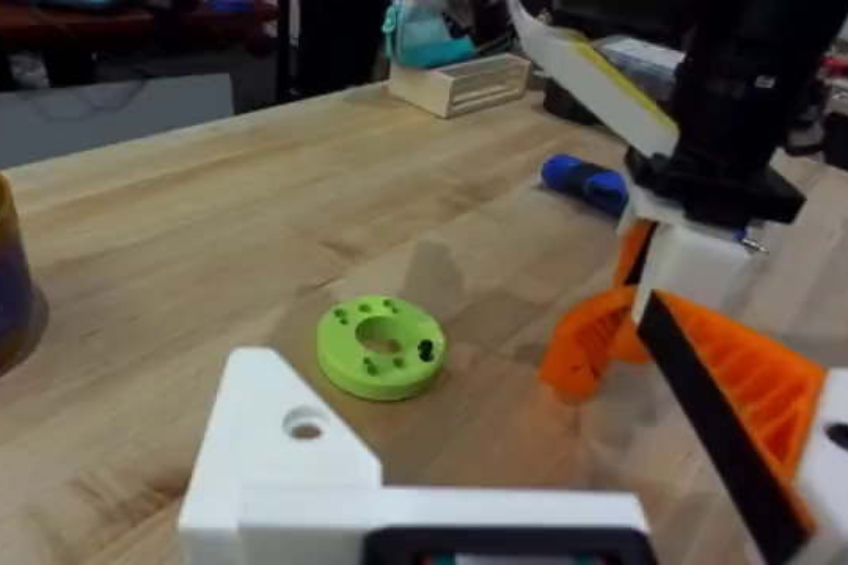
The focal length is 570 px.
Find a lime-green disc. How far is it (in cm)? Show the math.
Position in the image: (382, 342)
Endpoints: (318, 348), (445, 348)
Apparent size = 445 - 318 = 127 px
Actual size ~ 8.6 cm
Distance = focal length * actual size / apparent size = 570 * 8.6 / 127 = 38.6 cm
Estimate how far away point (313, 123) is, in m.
0.712
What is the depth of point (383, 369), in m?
0.368
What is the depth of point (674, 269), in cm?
29.0
